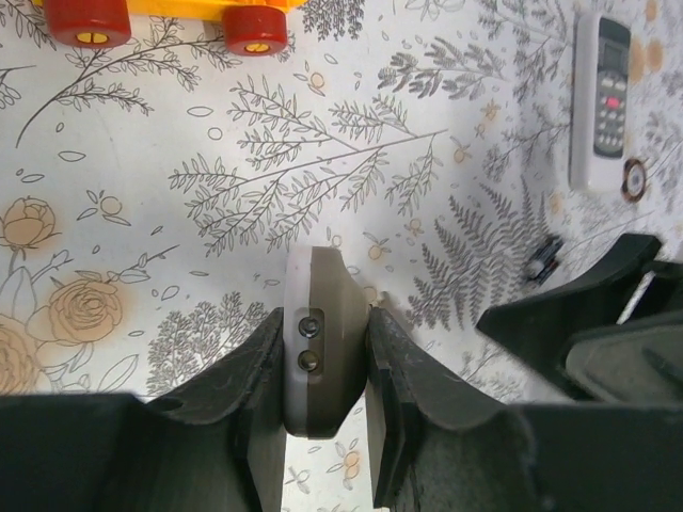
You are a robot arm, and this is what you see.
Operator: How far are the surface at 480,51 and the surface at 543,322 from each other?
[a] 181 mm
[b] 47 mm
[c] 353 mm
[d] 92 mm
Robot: [a]
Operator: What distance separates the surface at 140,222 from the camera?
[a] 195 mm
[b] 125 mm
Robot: [a]
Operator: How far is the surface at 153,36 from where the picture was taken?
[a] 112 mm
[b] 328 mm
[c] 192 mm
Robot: [c]
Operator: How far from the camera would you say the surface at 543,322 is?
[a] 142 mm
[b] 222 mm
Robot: [b]
